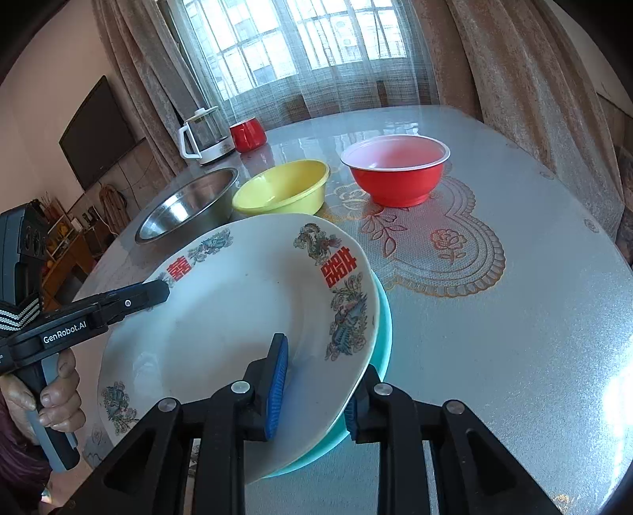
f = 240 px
The white plate near (237, 317) lies at roughly 0.169 m from the camera.
Along the camera's viewing axis, the spot at (349, 453) is 0.105 m out.
The real-world distance between the spot at (330, 405) and the white plate near (237, 317) is approximately 0.109 m.
Taking the spot at (330, 405) as the reference, the spot at (431, 154) is farther away by 0.138 m.
Out of the spot at (310, 190) and the spot at (385, 413), closest to the camera is the spot at (385, 413).
Along the camera's viewing axis, the spot at (321, 421) is 0.076 m out.
